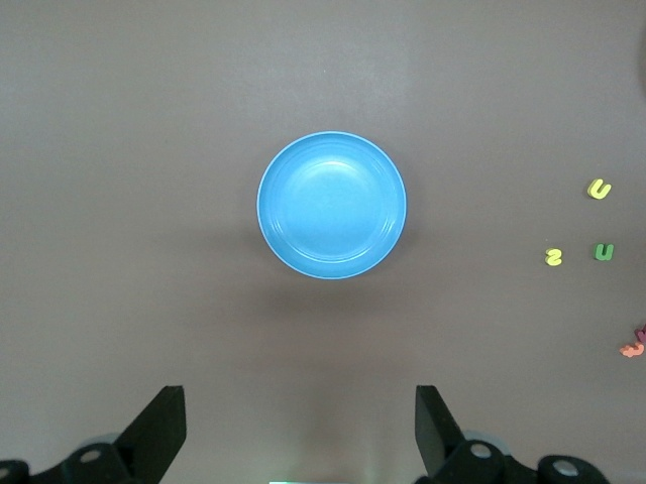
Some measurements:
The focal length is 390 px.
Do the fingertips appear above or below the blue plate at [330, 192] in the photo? Below.
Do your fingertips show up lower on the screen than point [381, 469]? No.
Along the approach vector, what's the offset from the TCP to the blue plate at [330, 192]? ~375 mm.
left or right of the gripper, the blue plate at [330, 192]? Right.
